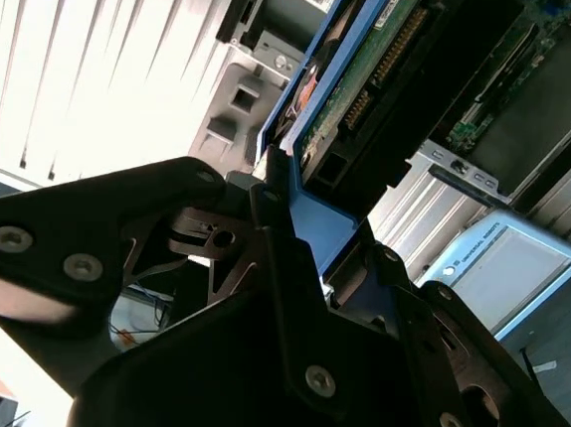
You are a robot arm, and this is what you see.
> Check: the disk near [363, 72] nearer than 5 centimetres to camera?
no
> Please give distance of the disk near [363, 72] from pixel [241, 122].
41.5 centimetres
> Estimate how far from the lens pixel [156, 164] is.
10.2 centimetres
